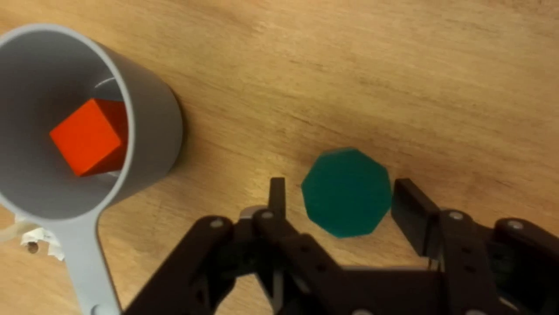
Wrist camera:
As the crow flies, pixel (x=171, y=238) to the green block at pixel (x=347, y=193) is 12.0 centimeters.
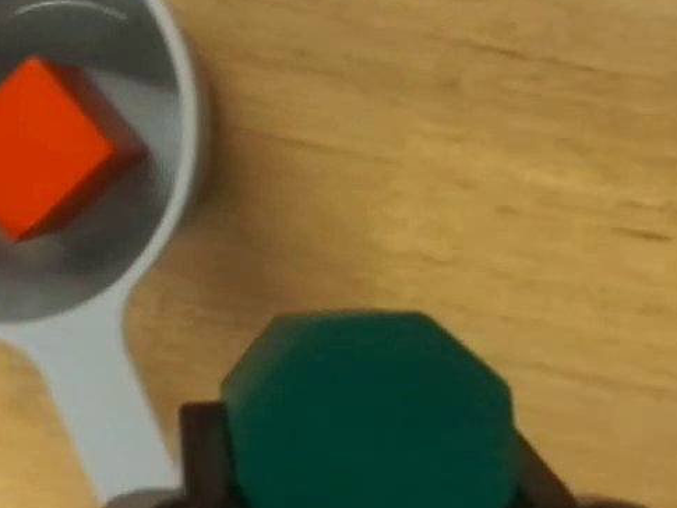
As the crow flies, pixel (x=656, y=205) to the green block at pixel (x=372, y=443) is 13.3 centimeters.
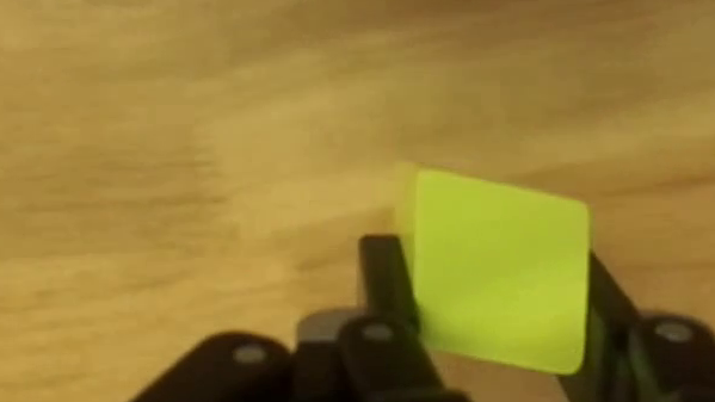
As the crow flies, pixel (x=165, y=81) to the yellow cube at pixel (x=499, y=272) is 10.1 centimeters.
